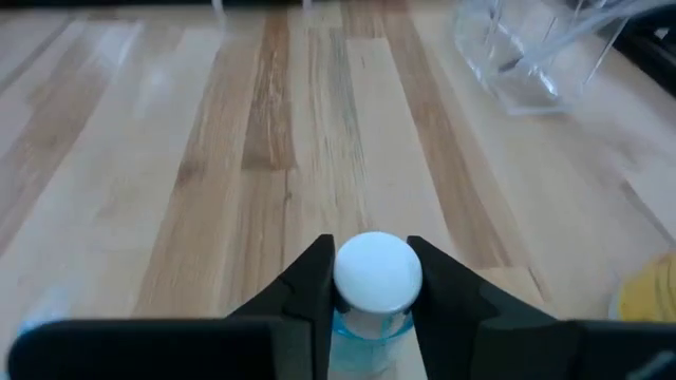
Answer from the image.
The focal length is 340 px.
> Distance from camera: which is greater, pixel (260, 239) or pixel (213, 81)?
Pixel (213, 81)
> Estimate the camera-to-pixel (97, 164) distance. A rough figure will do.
25 cm
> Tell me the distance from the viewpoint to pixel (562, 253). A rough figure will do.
20 cm
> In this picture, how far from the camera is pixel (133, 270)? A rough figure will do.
19 cm
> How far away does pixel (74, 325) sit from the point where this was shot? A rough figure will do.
4 cm
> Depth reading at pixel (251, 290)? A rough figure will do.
18 cm
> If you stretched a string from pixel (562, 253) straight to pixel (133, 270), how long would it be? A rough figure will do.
24 cm
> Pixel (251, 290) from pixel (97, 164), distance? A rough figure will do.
16 cm
